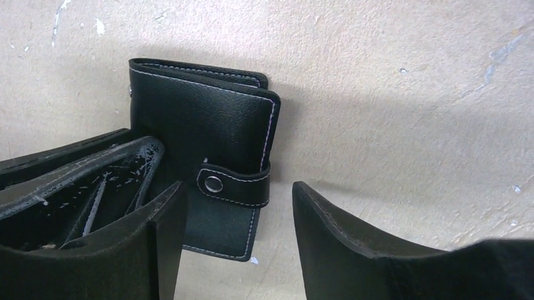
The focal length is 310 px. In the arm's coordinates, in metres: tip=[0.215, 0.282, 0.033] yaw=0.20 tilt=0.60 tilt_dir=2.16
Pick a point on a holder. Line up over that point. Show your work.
Holder: at (200, 117)
Where the gripper would land: (239, 187)
Gap right in the picture ≈ -0.020 m
Gap up in the picture ≈ 0.034 m
Picture right, in the arm's axes = (cos(yaw), sin(yaw)) = (cos(0.20), sin(0.20)) = (0.980, 0.199)
Picture up, in the arm's axes = (-sin(yaw), cos(yaw)) = (-0.199, 0.980)
Move = gap right · picture right + gap up · picture up = -0.020 · (0.980, 0.199) + 0.034 · (-0.199, 0.980) = (-0.026, 0.029) m
New position = tip + move = (0.215, 0.282) + (-0.026, 0.029) = (0.189, 0.311) m
Distance to move = √((-0.026)² + 0.029²) = 0.039 m
Lined up to begin with (within 0.02 m)? 0.039 ≥ 0.02, so no
